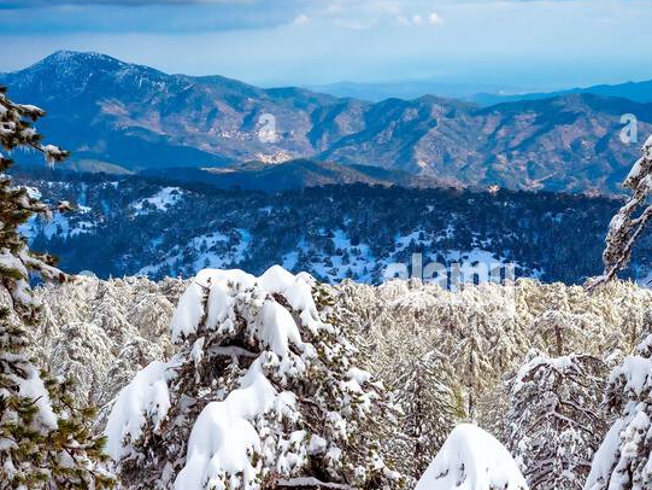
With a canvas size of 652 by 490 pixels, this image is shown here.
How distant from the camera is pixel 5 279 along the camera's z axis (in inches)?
229

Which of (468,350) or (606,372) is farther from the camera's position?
(468,350)

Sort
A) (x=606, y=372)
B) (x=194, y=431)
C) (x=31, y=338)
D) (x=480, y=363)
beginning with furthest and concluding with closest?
(x=480, y=363) → (x=606, y=372) → (x=194, y=431) → (x=31, y=338)

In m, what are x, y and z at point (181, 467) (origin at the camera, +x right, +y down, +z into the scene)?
(-1.41, 2.20, 9.94)

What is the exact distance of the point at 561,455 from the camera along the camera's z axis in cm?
2302

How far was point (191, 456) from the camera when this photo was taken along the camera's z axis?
29.5 ft

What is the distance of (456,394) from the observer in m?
27.6

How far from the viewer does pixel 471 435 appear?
9.78 m

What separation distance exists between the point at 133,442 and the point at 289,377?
1633 mm

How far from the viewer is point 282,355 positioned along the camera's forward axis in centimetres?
975

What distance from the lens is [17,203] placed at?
610cm

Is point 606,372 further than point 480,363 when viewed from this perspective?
No

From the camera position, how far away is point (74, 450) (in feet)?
19.2

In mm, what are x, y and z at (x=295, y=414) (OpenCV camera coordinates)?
(-277, 1599, 9426)

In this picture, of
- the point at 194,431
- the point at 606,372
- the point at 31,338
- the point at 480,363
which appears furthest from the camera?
the point at 480,363

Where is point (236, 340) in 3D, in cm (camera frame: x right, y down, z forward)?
(-91, 101, 1058)

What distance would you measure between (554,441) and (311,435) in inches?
602

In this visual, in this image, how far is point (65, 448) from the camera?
5.82 m

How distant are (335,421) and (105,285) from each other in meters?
53.3

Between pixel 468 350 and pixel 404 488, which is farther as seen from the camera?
pixel 468 350

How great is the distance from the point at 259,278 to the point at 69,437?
5.32 meters

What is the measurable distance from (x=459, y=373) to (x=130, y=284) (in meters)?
36.8

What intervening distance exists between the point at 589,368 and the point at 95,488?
11912mm
